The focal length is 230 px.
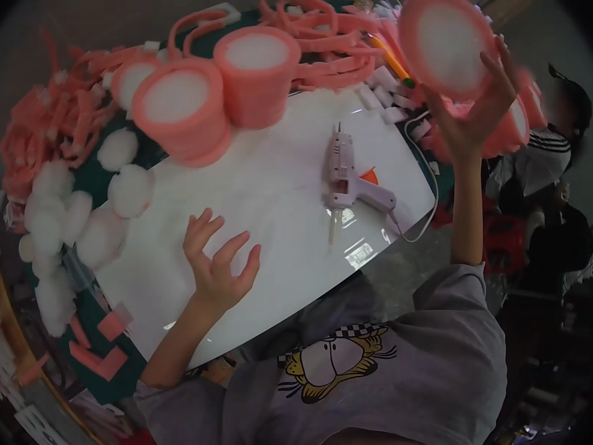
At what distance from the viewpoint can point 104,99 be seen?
0.857 feet

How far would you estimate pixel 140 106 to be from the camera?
180 millimetres

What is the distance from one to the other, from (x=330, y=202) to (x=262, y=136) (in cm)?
14.5

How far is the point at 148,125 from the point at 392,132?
0.394 m

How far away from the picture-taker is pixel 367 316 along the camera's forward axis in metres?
0.438

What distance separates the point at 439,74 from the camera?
126mm

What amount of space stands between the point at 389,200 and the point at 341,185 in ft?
0.272

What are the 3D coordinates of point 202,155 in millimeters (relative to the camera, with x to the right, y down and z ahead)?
(-122, -88, 271)

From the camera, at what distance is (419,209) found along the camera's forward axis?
0.383 meters

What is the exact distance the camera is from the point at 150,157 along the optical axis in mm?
291

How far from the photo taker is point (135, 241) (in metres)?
0.275

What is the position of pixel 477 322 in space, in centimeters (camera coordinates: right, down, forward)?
(21.2, 11.4, 18.4)

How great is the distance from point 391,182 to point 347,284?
0.236m

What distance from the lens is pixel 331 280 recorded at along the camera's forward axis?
0.337m

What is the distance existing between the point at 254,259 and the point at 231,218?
0.088 m

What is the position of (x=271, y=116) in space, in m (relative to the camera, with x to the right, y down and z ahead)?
(-0.037, -0.161, 0.320)

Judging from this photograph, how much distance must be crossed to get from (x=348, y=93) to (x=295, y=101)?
10.4 cm

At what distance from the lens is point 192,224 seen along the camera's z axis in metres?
0.214
